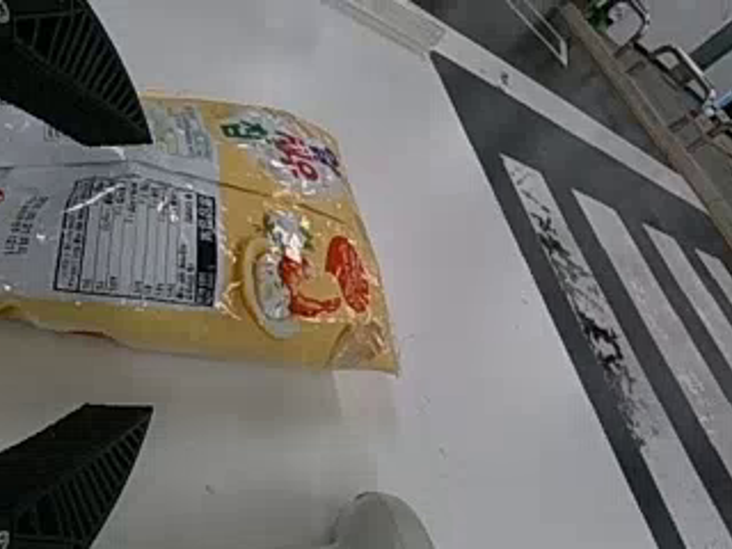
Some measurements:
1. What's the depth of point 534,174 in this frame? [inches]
119.4
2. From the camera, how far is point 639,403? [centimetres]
224.6
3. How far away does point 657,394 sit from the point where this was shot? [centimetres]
242.0
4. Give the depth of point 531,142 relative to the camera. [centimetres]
331.9
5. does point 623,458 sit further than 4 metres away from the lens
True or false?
false
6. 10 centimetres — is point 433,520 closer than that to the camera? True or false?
false
